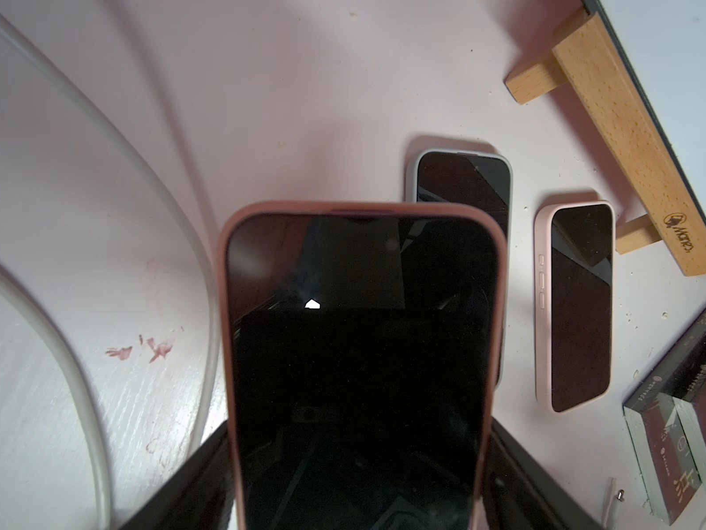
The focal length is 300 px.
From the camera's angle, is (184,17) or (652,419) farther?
(652,419)

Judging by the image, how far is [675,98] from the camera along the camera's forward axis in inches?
6.40

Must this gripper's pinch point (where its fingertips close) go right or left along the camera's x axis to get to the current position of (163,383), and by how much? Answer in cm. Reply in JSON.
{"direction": "left", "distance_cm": 9.4}

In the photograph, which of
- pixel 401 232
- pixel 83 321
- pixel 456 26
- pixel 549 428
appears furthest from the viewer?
pixel 549 428

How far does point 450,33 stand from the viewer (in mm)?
183

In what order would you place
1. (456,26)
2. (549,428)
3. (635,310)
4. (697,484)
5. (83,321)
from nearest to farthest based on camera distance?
1. (83,321)
2. (456,26)
3. (549,428)
4. (635,310)
5. (697,484)

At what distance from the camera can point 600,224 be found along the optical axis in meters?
0.228

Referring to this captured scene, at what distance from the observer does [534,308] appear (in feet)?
0.747

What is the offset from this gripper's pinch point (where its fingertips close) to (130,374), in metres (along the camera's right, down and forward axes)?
(-0.106, -0.002, 0.045)

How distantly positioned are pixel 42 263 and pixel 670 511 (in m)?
0.538

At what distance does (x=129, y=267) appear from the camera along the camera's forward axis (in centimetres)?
13.7

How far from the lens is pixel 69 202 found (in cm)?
12.8

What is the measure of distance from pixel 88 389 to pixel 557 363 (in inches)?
11.55

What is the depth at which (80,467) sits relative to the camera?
138mm

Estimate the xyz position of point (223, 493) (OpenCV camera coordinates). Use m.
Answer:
(-0.035, 0.059, 0.082)

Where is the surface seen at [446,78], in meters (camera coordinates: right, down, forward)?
(0.059, -0.110, 0.184)

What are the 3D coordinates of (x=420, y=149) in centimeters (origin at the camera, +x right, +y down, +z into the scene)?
(4.2, -6.7, 18.3)

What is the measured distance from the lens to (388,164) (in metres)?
0.177

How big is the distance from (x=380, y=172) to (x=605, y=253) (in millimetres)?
199

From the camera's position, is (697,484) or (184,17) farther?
(697,484)

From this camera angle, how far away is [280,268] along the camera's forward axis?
7.2cm

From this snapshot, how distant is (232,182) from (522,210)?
0.195 meters

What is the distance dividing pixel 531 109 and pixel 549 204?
0.216ft

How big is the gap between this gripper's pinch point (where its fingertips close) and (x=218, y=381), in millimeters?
93

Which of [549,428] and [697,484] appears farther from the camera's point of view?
[697,484]

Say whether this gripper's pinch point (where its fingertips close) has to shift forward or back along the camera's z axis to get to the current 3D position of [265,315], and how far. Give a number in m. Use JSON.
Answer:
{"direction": "back", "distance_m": 0.022}

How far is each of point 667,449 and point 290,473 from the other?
1.315ft
